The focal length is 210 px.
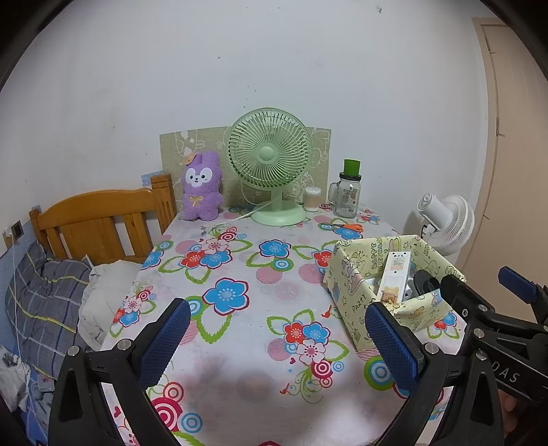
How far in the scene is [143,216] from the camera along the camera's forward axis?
0.686m

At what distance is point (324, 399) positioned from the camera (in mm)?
197

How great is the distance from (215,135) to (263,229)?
0.357 m

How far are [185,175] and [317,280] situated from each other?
1.676 feet

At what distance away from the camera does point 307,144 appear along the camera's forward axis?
1.544 feet

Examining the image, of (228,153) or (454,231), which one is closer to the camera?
(228,153)

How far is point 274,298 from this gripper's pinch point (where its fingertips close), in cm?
23.7

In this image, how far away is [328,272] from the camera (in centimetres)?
35.7

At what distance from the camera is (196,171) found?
0.602 meters

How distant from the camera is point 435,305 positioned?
0.219m

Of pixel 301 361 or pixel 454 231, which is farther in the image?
pixel 454 231

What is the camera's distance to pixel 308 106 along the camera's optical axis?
0.602 m

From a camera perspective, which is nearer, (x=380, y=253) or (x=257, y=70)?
(x=380, y=253)

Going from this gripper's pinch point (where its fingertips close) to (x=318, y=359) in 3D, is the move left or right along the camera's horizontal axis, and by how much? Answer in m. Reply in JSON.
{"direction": "right", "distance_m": 0.057}

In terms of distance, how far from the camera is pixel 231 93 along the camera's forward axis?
0.552 m

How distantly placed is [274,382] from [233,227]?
0.451 metres

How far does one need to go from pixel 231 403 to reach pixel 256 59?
2.765 ft

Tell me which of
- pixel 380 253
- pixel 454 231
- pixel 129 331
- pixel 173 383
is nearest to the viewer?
pixel 173 383

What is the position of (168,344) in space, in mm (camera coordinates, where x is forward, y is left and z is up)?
(81, 50, -49)

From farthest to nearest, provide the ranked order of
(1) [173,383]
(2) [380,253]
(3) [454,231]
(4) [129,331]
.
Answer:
1. (3) [454,231]
2. (2) [380,253]
3. (4) [129,331]
4. (1) [173,383]

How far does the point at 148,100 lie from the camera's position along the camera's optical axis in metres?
0.503

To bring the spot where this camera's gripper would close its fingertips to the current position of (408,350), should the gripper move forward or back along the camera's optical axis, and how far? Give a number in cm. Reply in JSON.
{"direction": "back", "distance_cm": 6.7}

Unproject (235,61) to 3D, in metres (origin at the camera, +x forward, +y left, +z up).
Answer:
(0.492, 0.133, 0.581)

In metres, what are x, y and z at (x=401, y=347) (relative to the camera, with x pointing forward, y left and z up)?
(0.068, -0.051, -0.044)

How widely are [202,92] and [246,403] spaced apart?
0.786 meters

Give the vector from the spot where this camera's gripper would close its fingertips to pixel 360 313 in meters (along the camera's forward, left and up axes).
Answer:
(0.115, -0.109, -0.060)

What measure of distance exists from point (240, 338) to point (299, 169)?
0.409 metres
